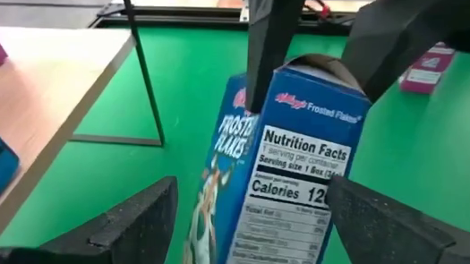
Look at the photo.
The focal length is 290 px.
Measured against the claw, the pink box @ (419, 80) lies right.
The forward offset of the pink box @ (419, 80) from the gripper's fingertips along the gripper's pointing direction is 12.1 inches.
